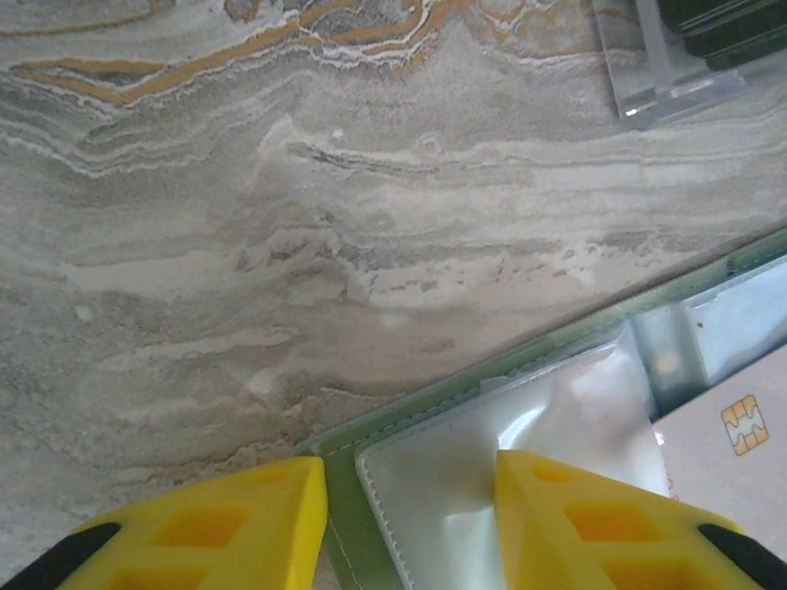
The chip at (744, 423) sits 7.5 centimeters from the gripper's fingertips.
